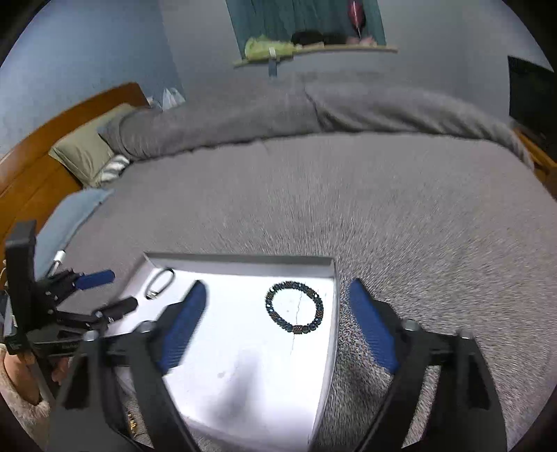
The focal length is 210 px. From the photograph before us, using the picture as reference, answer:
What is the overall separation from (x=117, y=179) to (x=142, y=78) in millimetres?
1305

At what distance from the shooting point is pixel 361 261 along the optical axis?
0.23m

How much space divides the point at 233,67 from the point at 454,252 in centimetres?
232.2

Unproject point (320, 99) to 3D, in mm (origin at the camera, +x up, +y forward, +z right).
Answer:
(374, 534, 130)

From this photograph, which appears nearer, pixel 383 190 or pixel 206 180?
pixel 383 190

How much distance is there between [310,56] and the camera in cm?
152.6

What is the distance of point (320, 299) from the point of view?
0.20 m

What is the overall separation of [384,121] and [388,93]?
11.3 centimetres

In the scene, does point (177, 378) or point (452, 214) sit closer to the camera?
point (177, 378)

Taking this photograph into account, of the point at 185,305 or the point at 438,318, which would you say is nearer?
the point at 185,305

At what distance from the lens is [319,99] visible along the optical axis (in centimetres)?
53.6

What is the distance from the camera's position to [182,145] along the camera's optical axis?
734mm

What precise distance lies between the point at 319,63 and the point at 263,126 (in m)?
1.63

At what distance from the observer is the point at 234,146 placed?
637mm

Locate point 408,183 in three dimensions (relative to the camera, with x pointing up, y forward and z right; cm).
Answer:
(7.7, 31.5, 22.9)

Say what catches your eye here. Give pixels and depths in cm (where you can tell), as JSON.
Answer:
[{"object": "white charm", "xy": [159, 283], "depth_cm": 28.2}, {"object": "dark beaded bracelet", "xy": [294, 307]}, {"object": "shallow white box", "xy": [240, 259], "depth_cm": 24.3}, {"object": "wooden headboard", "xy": [31, 167]}]

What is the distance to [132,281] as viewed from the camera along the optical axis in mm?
271

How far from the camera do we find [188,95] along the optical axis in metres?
1.94
